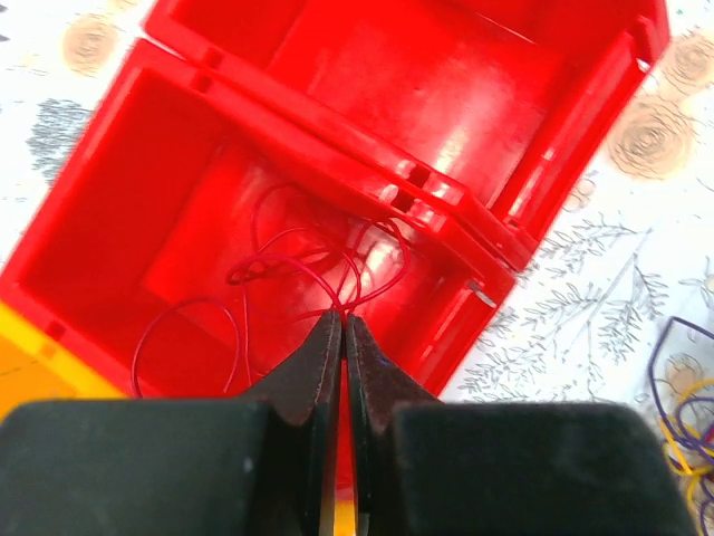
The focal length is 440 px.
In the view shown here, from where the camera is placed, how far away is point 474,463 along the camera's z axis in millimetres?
31

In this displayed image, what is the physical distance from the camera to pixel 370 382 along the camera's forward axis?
0.284 ft

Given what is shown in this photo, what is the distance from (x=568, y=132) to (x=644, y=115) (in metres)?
0.068

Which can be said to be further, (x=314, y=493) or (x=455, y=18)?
(x=455, y=18)

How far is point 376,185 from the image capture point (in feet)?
0.502

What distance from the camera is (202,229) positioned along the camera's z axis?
0.794 ft

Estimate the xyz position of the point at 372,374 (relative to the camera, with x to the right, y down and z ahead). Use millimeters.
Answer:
(5, 21, 91)

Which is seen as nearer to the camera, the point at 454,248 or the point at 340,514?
the point at 454,248

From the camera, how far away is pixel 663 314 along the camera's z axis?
0.691 feet

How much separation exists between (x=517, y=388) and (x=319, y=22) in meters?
0.218

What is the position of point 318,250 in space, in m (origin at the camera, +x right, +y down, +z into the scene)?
(-0.016, -0.011, 0.233)

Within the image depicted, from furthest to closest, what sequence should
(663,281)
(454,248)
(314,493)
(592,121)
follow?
(663,281)
(592,121)
(454,248)
(314,493)

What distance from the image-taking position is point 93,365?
0.167 meters

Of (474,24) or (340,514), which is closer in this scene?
(340,514)

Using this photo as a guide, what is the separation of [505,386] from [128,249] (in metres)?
0.203

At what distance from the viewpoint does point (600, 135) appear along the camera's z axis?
0.186 metres

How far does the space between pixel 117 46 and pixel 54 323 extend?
0.581 feet

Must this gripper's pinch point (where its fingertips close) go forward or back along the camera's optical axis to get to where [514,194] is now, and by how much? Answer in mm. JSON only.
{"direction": "forward", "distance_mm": 33}

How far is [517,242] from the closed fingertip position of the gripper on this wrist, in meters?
0.081

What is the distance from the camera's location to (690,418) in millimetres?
208

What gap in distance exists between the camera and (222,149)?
24.0 cm

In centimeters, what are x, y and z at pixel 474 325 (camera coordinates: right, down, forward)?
(5.5, 2.3, 18.9)

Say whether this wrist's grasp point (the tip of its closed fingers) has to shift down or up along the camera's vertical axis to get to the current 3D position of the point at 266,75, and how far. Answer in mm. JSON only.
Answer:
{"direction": "up", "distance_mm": 90}

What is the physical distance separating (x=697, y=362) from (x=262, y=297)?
0.218 meters

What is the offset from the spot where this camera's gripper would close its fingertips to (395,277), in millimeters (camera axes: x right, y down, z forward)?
(26, -15, 76)

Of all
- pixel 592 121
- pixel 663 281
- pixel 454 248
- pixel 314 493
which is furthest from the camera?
pixel 663 281

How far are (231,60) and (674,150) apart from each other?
21.0 cm
